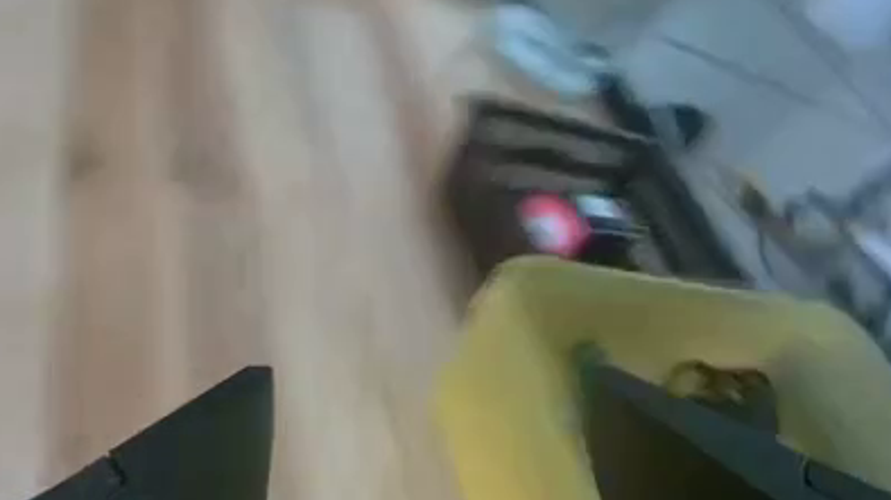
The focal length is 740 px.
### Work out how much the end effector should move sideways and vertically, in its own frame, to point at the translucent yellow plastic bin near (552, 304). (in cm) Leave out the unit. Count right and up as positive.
(6.7, -6.5)

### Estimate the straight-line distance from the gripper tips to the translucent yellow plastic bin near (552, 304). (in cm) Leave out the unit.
20.4

